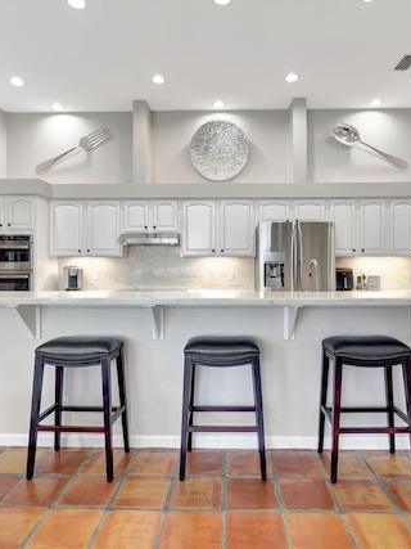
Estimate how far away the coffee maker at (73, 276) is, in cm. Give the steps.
Opposite edges: (72, 265), (72, 290)
Physical size ≈ 32.3 cm
Size in pixels = 290 - 265 = 25 px
Focal length ≈ 380 px
Distance from the camera = focal length × physical size / size in pixels = 380 × 32.3 / 25 = 491.0 cm
